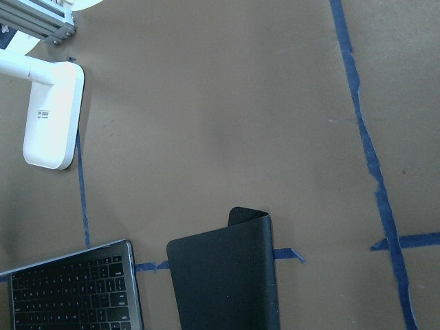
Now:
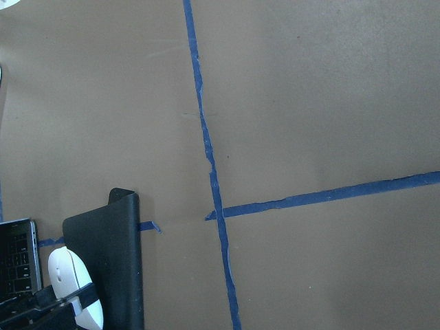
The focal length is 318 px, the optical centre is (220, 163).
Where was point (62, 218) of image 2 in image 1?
[165, 240]
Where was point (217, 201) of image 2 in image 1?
[389, 228]
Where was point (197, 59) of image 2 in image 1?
[350, 53]
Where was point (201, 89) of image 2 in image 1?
[358, 89]
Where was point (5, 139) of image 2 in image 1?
[90, 149]
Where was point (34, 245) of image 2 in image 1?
[132, 270]
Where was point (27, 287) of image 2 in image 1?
[124, 317]
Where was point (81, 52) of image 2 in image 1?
[186, 51]
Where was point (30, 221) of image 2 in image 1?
[126, 241]
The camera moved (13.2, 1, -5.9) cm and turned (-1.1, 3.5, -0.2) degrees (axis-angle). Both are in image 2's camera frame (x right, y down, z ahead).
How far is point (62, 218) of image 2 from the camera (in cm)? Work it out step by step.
Same point in image 1: (165, 240)
Lens distortion: small
Corrected for the turn = (165, 240) rotated by (1.1, -3.5, 0.2) degrees = (145, 234)
Disparity in x = 145 - 62 = 83 px
Pixels from centre = 145 - 220 = -75 px
Depth = (focal length · move right - pixels from centre · move ahead) / disparity = (318 · 13.2 - (-75) · (-5.9)) / 83 = (4197.6 - 442.5) / 83 = 3755.1 / 83 = 45.2 cm
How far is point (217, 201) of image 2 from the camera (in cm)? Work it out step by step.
Same point in image 1: (389, 228)
Lens distortion: small
Corrected for the turn = (389, 228) rotated by (1.1, -3.5, 0.2) degrees = (364, 220)
Disparity in x = 364 - 217 = 147 px
Pixels from centre = 364 - 220 = 144 px
Depth = (focal length · move right - pixels from centre · move ahead) / disparity = (318 · 13.2 - 144 · (-5.9)) / 147 = (4197.6 - (-849.6)) / 147 = 5047.2 / 147 = 34.3 cm
